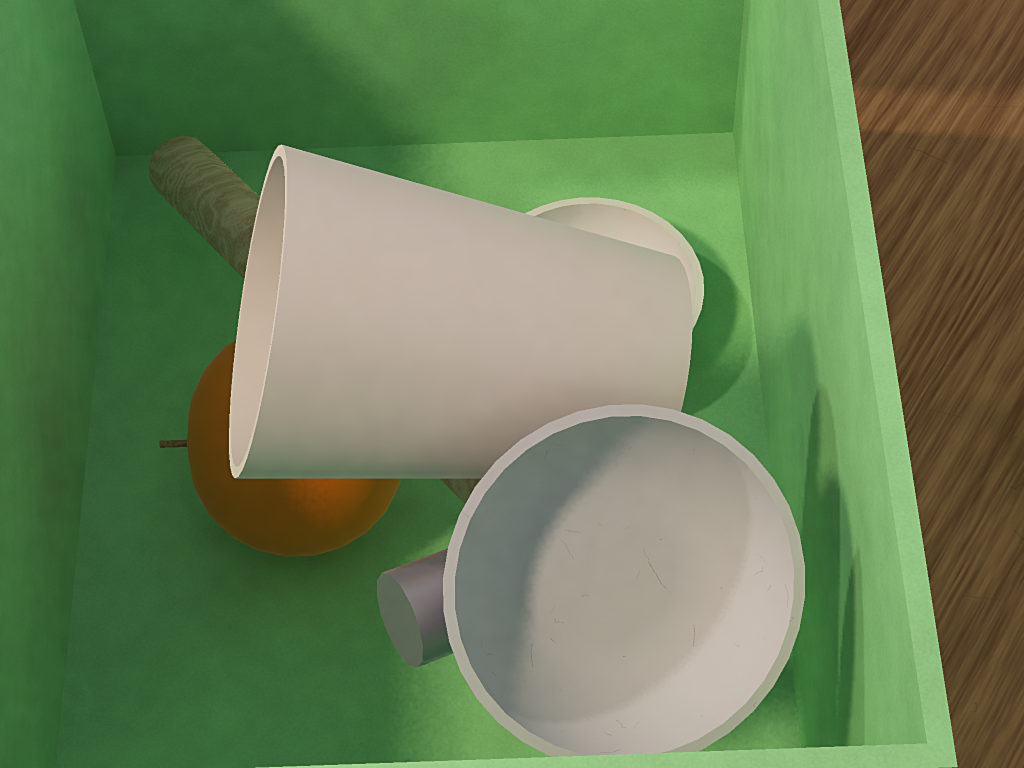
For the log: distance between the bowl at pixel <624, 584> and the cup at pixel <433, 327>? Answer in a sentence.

It comes to 3.5 in.

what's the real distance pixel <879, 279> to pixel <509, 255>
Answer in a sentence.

My estimate is 3.8 in.

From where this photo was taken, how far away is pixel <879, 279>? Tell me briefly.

22.0 in or so.

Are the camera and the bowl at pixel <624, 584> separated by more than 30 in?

No

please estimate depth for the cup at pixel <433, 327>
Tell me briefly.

22.0 in or so.

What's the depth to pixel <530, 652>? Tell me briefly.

Approximately 22.8 in.

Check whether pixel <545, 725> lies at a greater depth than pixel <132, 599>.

No

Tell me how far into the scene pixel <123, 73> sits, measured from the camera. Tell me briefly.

32.9 in from the camera.

